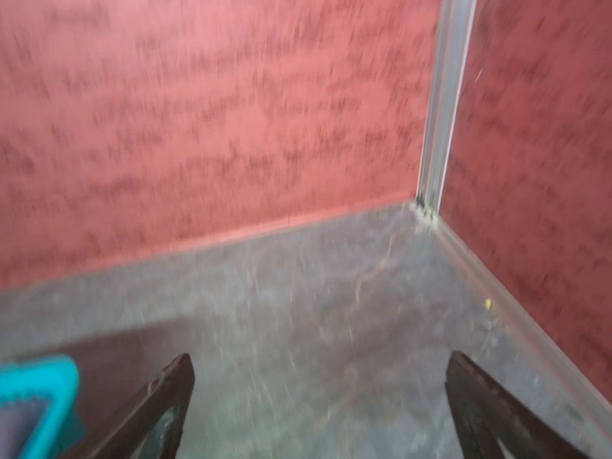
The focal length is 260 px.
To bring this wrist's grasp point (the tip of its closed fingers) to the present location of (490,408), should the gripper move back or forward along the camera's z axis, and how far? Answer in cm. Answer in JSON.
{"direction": "back", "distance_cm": 2.5}

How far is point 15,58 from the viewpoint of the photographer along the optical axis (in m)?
0.309

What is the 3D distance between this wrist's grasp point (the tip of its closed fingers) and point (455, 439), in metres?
0.215

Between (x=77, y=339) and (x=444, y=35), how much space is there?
2.108 feet

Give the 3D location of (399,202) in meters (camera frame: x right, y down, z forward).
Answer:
(0.172, -0.046, 0.465)

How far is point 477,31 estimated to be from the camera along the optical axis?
320 mm

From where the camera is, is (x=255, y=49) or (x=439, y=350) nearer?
(x=439, y=350)

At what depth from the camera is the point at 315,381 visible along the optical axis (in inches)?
10.76

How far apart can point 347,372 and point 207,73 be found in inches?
15.18

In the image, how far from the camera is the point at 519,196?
0.308 meters

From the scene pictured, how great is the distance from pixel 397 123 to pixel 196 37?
1.024 ft

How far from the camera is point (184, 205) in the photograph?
45.1cm

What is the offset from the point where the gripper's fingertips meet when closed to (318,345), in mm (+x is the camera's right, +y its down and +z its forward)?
(12, 76, 204)

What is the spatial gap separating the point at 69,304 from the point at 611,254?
68.3cm

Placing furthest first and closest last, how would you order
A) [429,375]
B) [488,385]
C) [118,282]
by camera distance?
[118,282]
[429,375]
[488,385]

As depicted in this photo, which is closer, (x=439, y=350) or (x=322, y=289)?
(x=439, y=350)

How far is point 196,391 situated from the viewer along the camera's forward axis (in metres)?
0.287

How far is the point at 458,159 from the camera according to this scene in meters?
0.409

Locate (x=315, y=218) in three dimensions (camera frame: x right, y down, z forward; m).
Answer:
(0.019, -0.019, 0.475)

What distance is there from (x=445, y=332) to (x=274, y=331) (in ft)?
0.654

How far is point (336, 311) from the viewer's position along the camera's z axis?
328mm

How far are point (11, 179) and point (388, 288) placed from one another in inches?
21.87

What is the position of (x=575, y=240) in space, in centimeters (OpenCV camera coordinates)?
(27.7, 1.1, 25.4)

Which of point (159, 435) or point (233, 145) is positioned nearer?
point (159, 435)

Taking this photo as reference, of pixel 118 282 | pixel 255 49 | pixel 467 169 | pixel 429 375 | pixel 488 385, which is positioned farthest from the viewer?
pixel 118 282

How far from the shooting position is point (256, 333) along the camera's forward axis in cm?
32.5

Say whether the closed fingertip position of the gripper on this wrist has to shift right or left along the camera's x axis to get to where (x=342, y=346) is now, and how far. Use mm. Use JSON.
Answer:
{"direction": "right", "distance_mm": 40}
